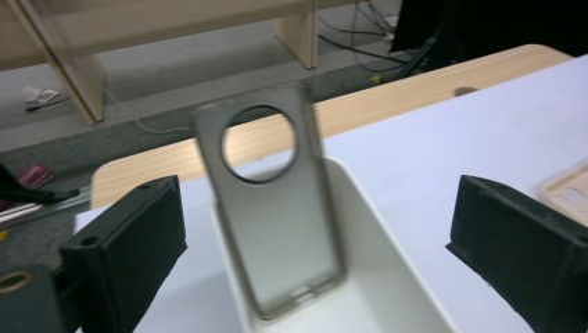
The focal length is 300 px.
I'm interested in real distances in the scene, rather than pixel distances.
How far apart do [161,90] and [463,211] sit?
1863 millimetres

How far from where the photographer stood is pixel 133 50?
2068mm

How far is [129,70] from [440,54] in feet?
5.893

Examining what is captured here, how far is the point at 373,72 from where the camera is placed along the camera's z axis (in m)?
1.734

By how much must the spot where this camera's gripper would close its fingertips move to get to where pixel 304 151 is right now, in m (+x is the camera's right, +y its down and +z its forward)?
(-0.002, -0.016, 0.097)

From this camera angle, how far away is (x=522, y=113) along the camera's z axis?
402mm

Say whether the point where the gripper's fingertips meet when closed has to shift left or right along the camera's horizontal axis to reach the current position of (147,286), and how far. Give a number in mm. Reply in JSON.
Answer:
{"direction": "left", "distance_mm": 46}

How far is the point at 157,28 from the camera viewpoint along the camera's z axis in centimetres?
136.1

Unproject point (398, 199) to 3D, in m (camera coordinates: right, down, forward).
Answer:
(0.110, 0.034, 0.309)

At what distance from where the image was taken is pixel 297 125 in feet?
0.659

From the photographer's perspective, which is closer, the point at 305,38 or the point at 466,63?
the point at 466,63

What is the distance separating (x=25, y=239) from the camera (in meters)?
1.049

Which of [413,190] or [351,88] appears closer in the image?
[413,190]

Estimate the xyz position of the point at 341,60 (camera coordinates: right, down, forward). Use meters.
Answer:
(0.305, -0.650, 1.843)

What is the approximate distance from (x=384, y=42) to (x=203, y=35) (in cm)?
129.5

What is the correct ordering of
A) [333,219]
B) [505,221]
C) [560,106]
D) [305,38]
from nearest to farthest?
[505,221] < [333,219] < [560,106] < [305,38]

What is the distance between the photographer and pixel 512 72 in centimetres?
51.1

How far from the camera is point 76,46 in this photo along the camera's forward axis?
1.278m

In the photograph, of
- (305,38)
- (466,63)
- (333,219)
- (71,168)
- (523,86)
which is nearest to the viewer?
(333,219)

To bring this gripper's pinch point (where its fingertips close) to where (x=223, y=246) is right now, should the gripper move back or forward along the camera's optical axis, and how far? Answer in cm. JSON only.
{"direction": "forward", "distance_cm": 7.2}

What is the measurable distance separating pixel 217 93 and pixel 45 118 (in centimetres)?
89.6

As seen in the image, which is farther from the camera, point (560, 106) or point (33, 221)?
point (33, 221)

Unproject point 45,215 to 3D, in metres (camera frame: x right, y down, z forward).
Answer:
(-0.923, 0.186, 1.110)

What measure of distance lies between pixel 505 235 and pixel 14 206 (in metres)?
1.511

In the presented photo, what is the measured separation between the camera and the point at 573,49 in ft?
3.229

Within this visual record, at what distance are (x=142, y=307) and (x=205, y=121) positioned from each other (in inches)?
4.77

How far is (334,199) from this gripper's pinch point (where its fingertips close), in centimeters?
12.4
